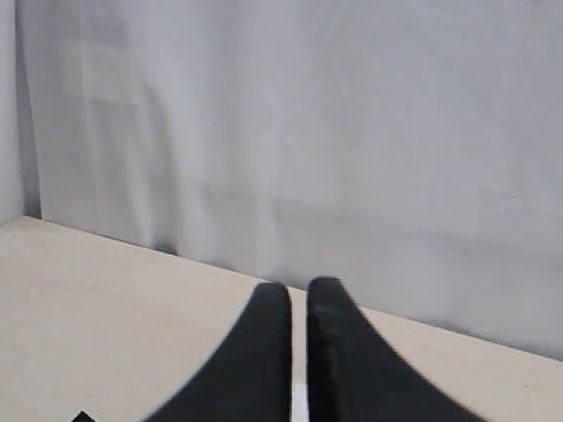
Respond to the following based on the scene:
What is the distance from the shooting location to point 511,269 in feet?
2.348

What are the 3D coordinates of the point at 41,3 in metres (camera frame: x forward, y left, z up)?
(0.842, 0.324, 0.281)

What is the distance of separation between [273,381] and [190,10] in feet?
2.454

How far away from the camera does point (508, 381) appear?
0.689 m

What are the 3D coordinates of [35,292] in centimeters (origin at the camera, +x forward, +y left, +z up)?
(82.0, 31.7, -10.4)

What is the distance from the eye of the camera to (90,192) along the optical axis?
3.073ft

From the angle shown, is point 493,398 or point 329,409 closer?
point 329,409

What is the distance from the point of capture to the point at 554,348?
72.7 centimetres

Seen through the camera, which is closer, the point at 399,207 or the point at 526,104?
the point at 526,104

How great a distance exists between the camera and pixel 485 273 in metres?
0.730

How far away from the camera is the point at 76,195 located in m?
0.952

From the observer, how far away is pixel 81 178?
93.3cm

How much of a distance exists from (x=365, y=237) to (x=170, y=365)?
275mm

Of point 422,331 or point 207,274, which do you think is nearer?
point 422,331

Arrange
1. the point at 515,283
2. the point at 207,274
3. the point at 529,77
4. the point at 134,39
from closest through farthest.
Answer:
the point at 529,77 → the point at 515,283 → the point at 134,39 → the point at 207,274

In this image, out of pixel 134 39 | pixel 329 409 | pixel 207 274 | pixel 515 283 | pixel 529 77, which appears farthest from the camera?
pixel 207 274

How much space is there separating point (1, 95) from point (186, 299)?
0.404 meters

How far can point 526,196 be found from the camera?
680 millimetres

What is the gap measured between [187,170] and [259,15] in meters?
0.235

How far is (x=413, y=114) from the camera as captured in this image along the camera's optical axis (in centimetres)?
70.1

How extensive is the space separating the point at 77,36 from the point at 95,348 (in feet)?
1.351

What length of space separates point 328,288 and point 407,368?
0.031m

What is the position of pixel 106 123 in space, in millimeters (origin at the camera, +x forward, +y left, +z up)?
(870, 242, 122)
